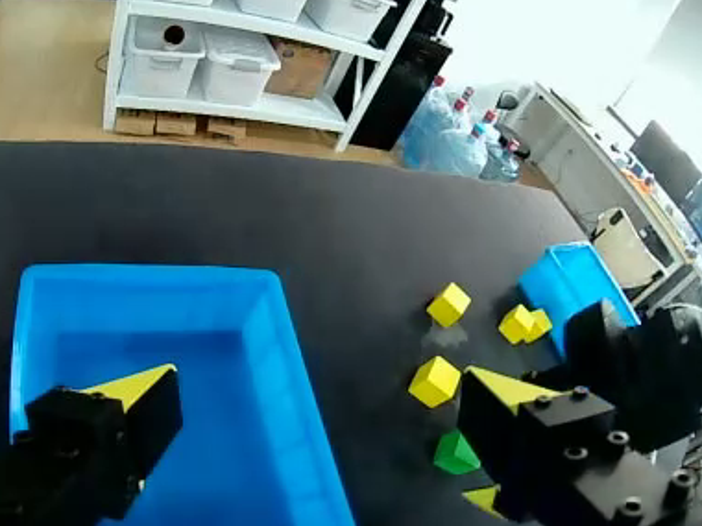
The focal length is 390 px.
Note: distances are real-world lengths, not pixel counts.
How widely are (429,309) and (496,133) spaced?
1.885 metres

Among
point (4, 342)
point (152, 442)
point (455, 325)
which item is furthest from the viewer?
point (455, 325)

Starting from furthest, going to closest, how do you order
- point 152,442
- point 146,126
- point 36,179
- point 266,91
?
1. point 266,91
2. point 146,126
3. point 36,179
4. point 152,442

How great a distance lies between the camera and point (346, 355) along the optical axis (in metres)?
0.333

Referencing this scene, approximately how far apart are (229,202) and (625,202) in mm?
3023

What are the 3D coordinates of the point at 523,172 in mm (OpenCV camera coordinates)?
(1349, -673, 2747)

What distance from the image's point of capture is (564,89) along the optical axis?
263.8 centimetres

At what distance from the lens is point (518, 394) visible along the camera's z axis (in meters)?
0.090

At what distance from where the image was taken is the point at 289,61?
1.528 m

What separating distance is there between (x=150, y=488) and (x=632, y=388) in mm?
303

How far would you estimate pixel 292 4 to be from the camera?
119.5 centimetres

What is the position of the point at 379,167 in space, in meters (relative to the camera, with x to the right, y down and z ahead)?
(0.042, -0.138, 0.547)

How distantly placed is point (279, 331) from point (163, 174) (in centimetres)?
22.7

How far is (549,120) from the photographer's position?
109.60 inches

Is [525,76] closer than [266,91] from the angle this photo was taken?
No

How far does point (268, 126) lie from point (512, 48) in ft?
5.886

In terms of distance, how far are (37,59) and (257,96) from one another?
1.284 metres

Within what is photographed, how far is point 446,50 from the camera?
162.6 cm

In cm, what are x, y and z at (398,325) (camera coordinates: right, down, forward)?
(4.7, 6.2, 37.9)

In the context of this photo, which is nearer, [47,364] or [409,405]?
[47,364]

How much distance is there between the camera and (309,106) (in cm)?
172.1

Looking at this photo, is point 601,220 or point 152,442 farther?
point 601,220

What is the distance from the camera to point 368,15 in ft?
4.352
